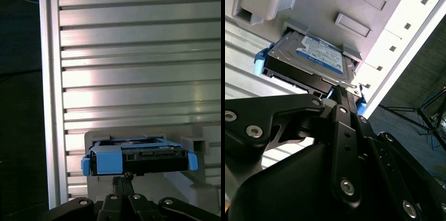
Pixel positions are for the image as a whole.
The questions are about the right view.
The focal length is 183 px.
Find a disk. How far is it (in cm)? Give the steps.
Position in the image: (312, 55)
Edges: (279, 40), (355, 74)
Size in the image = √((355 - 279)² + (74 - 40)²) = 83 px
Actual size ≈ 9.7 cm
Depth = focal length · actual size / size in the image = 183 · 9.7 / 83 = 21.4 cm
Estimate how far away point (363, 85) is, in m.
0.35
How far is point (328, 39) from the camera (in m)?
0.29
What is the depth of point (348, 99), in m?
0.15
